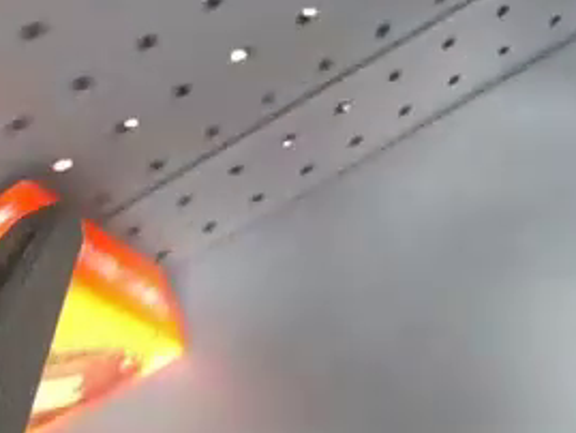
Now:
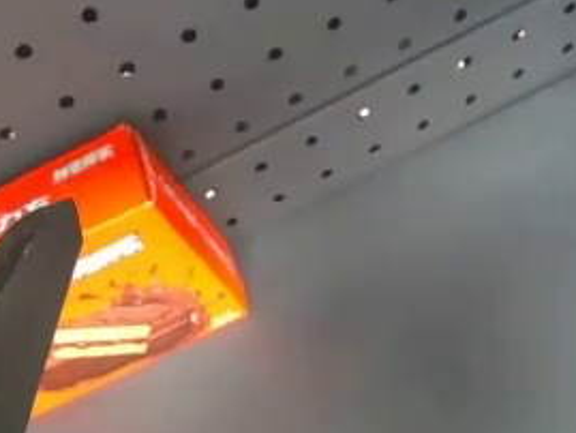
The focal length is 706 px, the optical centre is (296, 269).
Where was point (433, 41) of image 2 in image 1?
[356, 59]
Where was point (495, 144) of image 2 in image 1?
[433, 156]
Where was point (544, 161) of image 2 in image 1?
[485, 174]
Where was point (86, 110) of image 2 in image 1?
out of view
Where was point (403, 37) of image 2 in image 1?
[323, 58]
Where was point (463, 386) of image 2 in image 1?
[406, 426]
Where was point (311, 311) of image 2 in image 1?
[249, 348]
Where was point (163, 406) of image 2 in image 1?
out of view
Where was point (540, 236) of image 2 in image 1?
[482, 258]
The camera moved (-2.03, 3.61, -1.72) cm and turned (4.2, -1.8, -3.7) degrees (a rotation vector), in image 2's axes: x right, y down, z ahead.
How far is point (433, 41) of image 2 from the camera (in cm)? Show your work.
In image 1: (356, 59)
Lens distortion: small
Without the rotation = (356, 59) rotated by (-4.2, 1.8, 3.7) degrees = (389, 118)
Parallax in y = 118 - 41 = 77 px
Pixels from centre = 118 - 269 = -151 px
Depth = (focal length * move down - pixels from centre * move ahead) / parallax = (706 * 3.61 - (-151) * (-1.72)) / 77 = (2548.66 - 259.72) / 77 = 2288.94 / 77 = 29.7 cm
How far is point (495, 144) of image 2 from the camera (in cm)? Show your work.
In image 1: (433, 156)
Lens distortion: small
Without the rotation = (433, 156) rotated by (-4.2, 1.8, 3.7) degrees = (460, 218)
Parallax in y = 218 - 144 = 74 px
Pixels from centre = 218 - 269 = -51 px
Depth = (focal length * move down - pixels from centre * move ahead) / parallax = (706 * 3.61 - (-51) * (-1.72)) / 74 = (2548.66 - 87.72) / 74 = 2460.94 / 74 = 33.3 cm
